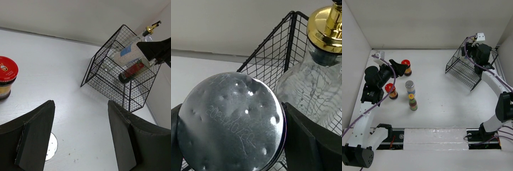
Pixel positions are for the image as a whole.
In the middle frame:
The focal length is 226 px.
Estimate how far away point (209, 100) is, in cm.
12.2
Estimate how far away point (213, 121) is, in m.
0.118
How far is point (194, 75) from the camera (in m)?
0.495
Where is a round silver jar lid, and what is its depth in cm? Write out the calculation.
Pixel: (230, 125)
Endpoints: (179, 146), (281, 107)
Apparent size = √((281 - 179)² + (146 - 107)²) = 109 px
True size ≈ 5.6 cm
Distance from the camera = focal length · true size / apparent size = 226 · 5.6 / 109 = 11.6 cm
